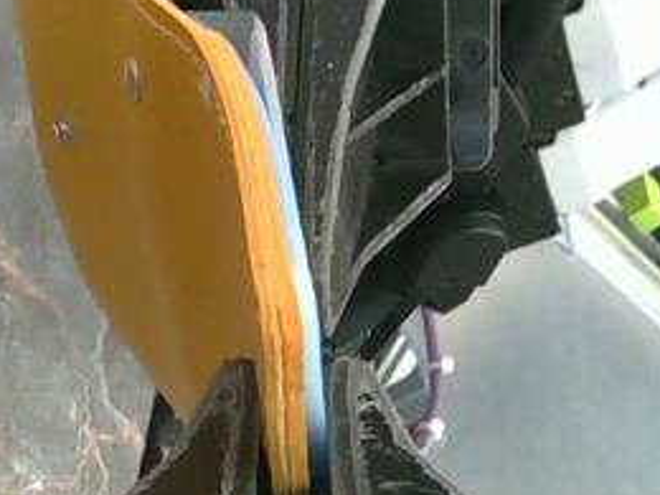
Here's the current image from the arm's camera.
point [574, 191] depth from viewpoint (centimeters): 41
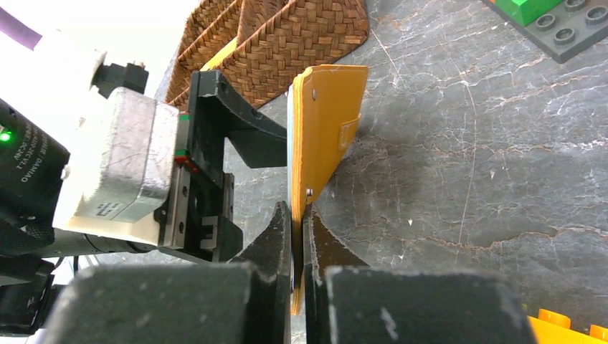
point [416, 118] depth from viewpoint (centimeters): 23
